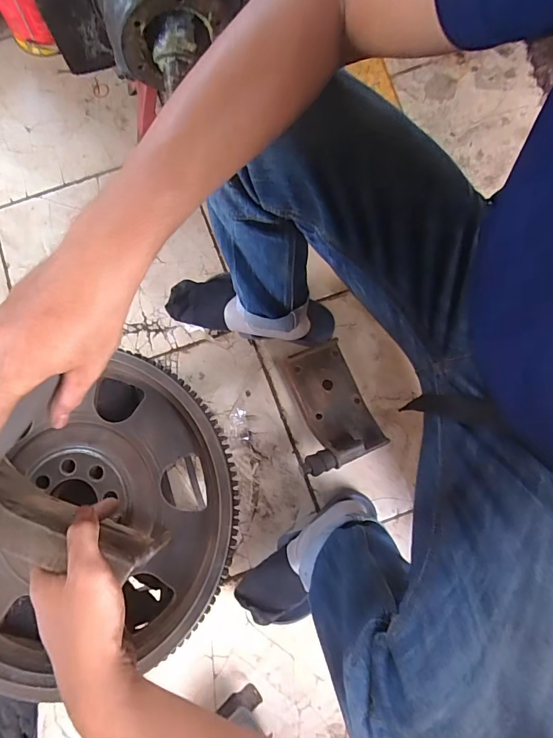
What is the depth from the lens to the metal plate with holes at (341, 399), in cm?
72.0
